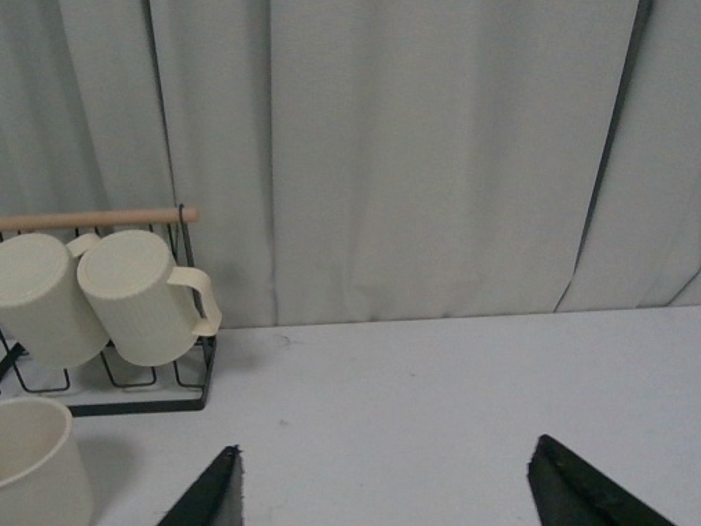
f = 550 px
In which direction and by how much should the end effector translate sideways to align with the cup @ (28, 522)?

left: 19.3 cm

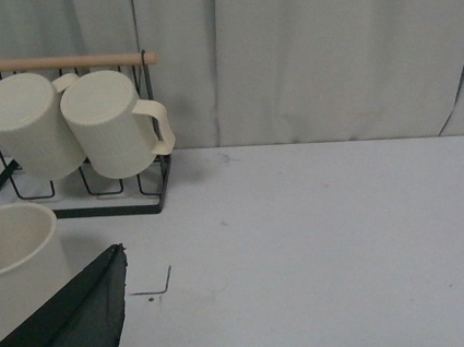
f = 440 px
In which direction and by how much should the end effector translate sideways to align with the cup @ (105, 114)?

left: 15.0 cm

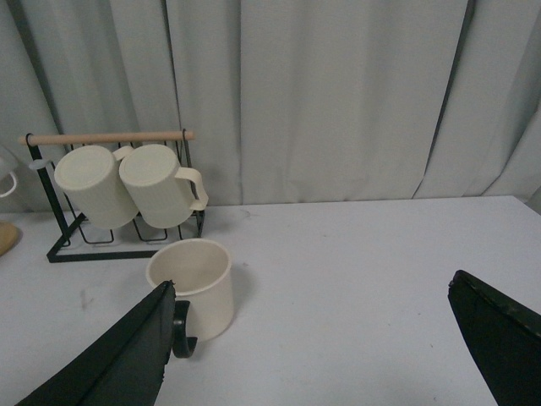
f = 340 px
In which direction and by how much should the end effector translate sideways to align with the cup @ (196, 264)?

left: 10.5 cm

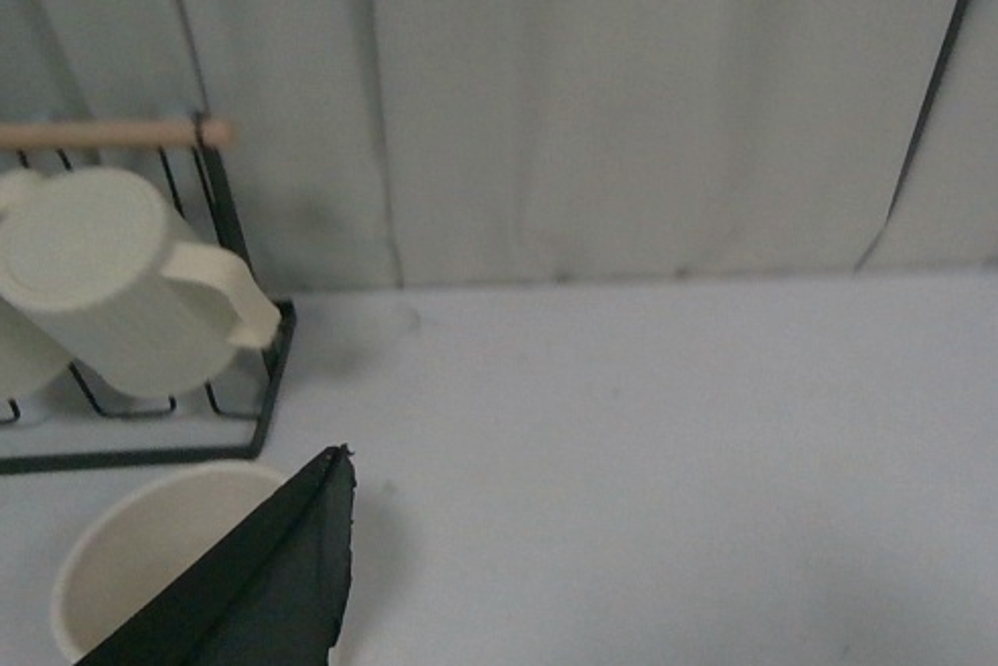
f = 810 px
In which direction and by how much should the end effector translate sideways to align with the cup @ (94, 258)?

left: 21.8 cm

